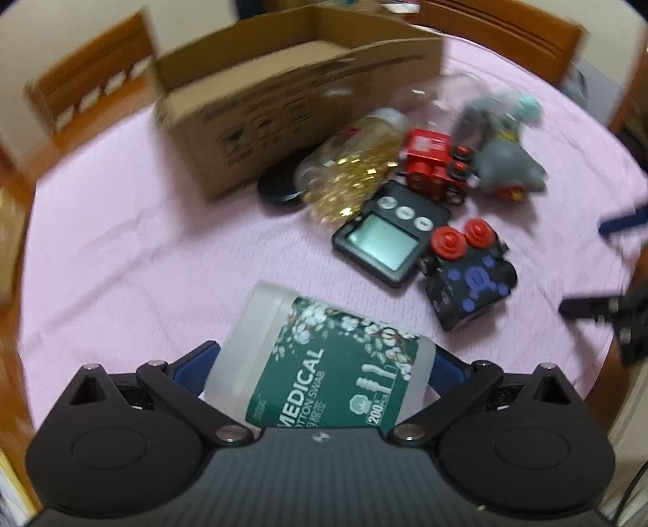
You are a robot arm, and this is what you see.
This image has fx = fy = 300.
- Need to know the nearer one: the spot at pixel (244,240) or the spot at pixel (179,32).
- the spot at pixel (244,240)
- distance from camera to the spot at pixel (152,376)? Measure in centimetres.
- 8.1 cm
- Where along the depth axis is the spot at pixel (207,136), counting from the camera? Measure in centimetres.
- 16.6 cm
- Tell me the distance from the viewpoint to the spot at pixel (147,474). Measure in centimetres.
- 4.1 cm
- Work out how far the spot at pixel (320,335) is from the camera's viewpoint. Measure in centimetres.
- 11.9 cm
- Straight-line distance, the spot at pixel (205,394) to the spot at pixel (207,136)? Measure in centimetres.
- 14.9 cm
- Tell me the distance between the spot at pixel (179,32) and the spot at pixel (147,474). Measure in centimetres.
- 217.6 cm
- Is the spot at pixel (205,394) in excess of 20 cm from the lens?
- no
